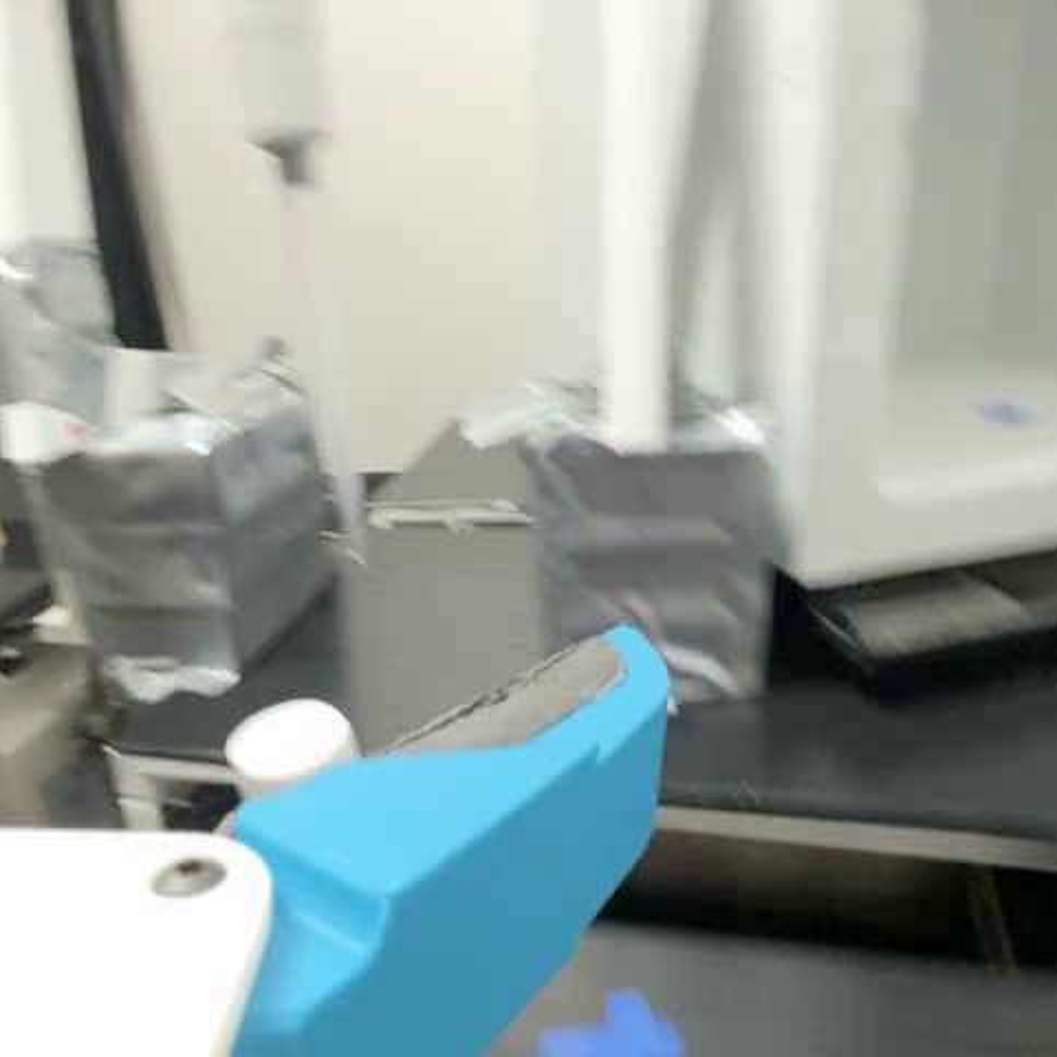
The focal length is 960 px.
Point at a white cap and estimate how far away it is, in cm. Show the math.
Position in the image: (289, 745)
Edges: (229, 764), (346, 717)
Apparent size = sqrt((346 - 229)^2 + (764 - 717)^2) = 126 px
Actual size: about 4.1 cm
Distance = focal length * actual size / apparent size = 960 * 4.1 / 126 = 31.2 cm
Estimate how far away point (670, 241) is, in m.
0.342
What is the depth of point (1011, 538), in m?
0.417
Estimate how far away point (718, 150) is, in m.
0.376
